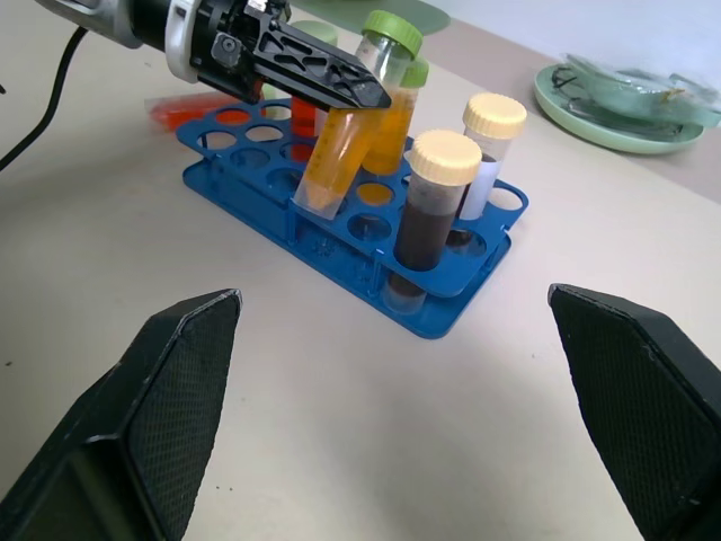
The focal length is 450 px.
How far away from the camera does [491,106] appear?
251mm

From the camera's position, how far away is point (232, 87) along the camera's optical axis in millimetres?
242

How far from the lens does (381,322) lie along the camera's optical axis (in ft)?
0.924

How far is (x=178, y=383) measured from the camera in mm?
70

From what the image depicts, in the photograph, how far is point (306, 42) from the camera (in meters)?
0.231

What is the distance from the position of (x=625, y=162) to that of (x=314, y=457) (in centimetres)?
44.4

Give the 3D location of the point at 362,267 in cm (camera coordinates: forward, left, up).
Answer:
(30.6, -0.7, 0.1)

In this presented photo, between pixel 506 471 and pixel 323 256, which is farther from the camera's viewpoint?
pixel 323 256

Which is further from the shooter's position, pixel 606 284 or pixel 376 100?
pixel 606 284

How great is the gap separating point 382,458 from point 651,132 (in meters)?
0.462

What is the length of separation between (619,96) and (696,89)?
9.9cm

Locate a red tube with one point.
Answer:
(304, 112)

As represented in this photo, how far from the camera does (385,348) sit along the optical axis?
0.269m

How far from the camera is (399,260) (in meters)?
0.258

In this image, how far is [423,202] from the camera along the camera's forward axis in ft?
0.738

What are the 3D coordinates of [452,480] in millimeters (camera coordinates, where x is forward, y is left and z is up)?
(217, -50, -104)

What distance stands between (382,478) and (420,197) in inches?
5.48

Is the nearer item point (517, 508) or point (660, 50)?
point (517, 508)
